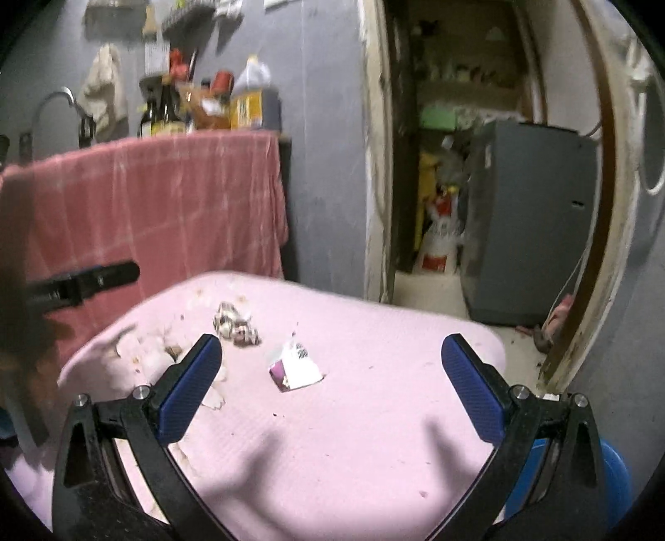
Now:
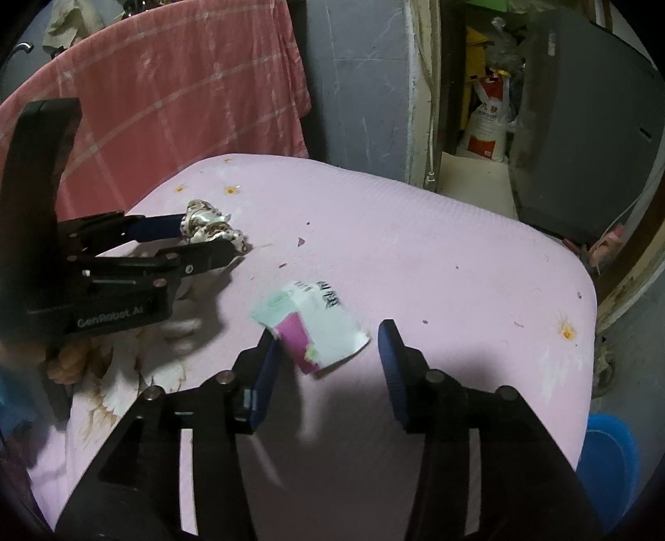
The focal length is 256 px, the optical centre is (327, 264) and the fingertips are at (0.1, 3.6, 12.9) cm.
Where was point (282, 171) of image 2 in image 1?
[275, 288]
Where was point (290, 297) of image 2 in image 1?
[280, 352]
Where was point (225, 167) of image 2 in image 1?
[233, 282]
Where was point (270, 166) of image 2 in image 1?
[266, 284]
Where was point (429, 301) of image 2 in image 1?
[372, 360]
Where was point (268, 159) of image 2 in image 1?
[262, 278]
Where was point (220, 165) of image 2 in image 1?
[228, 279]
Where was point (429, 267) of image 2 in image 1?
[371, 344]
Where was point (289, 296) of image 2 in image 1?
[280, 352]
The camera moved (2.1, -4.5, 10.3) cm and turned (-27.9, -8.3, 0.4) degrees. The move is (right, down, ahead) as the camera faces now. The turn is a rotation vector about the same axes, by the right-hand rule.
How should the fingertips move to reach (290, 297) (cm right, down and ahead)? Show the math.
In image 1: (280, 352)
Lens distortion: too large to triangulate
Depth: about 12.4 cm
Right of the camera = (x - centre x) * depth / focal length = (290 - 327) * 12.4 / 256 = -1.8 cm
Down from the camera = (y - centre y) * depth / focal length = (297 - 264) * 12.4 / 256 = 1.6 cm
Offset = (right, down, depth) - fingertips = (-1.8, 1.6, 12.4) - (0.1, 3.6, 12.9) = (-1.9, -2.0, -0.5) cm
Is that point where the fingertips would close? no
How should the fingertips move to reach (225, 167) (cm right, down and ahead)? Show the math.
In image 1: (233, 282)
Lens distortion: too large to triangulate
Depth: about 23.9 cm
Right of the camera: about -10.6 cm
Down from the camera: about -10.1 cm
Offset = (right, down, depth) - fingertips = (-10.6, -10.1, 23.9) - (0.1, 3.6, 12.9) = (-10.7, -13.7, 11.0) cm
Is that point where the fingertips would close? no
